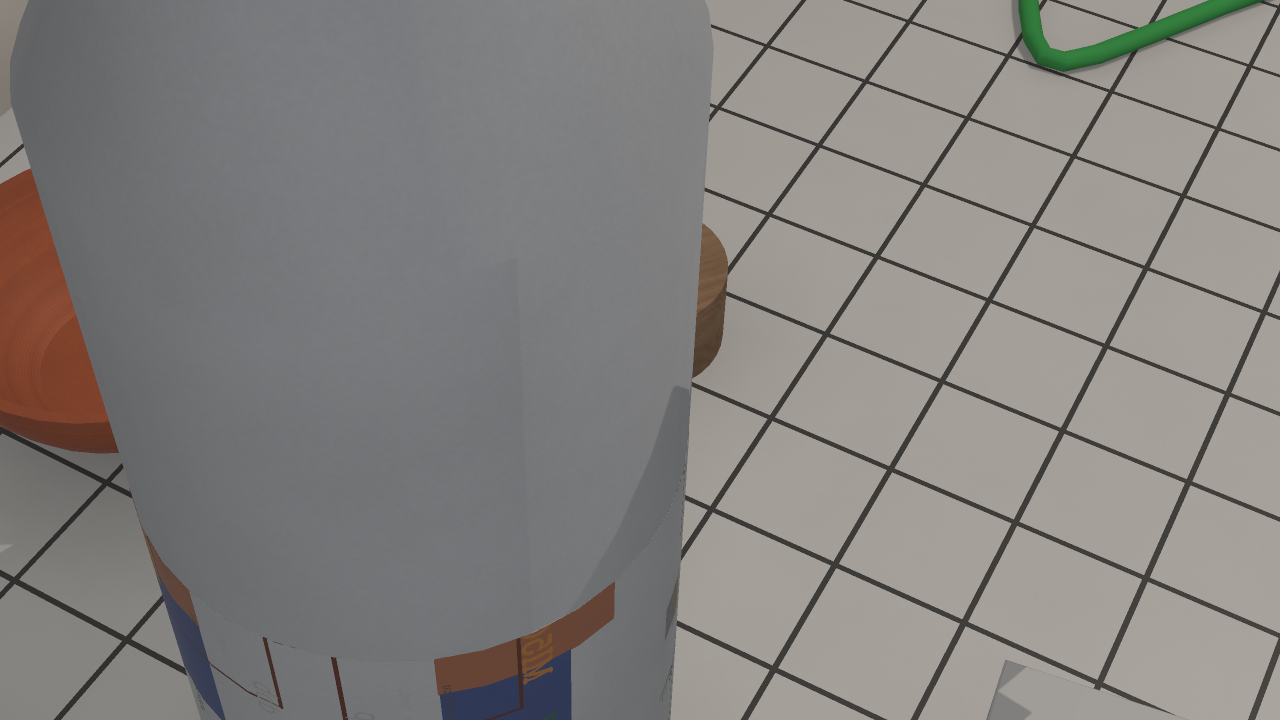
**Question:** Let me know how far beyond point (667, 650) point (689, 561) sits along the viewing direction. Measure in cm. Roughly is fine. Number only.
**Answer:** 15

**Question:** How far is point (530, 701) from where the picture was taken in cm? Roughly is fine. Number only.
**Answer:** 28

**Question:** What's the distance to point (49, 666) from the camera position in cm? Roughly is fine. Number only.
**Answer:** 44

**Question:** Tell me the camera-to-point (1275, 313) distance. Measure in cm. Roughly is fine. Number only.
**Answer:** 52

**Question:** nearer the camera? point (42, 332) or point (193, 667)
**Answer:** point (193, 667)

